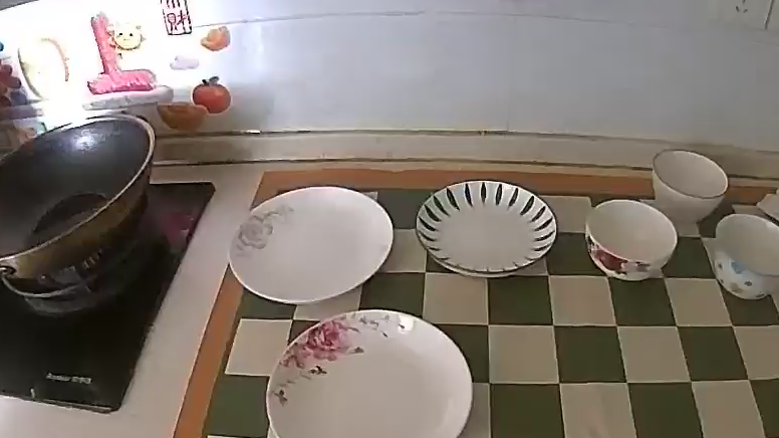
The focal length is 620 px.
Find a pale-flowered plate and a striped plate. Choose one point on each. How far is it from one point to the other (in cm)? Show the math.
Pale-flowered plate: pixel (311, 245), depth ≈ 79.6 cm
Striped plate: pixel (487, 227), depth ≈ 82.5 cm
Difference in the image plane ≈ 23.3 cm
Depth difference = 82.5 - 79.6 = 2.9 cm
Straight-line distance = sqrt(difference in the image plane^2 + depth difference^2) = sqrt(23.3^2 + 2.9^2) = 23.5 cm
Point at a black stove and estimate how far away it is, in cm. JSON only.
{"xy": [50, 338], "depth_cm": 67.2}
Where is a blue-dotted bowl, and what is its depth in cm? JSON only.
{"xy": [755, 255], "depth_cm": 75.1}
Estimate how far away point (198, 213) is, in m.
0.838
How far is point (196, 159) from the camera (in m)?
0.921
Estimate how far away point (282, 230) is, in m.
0.814
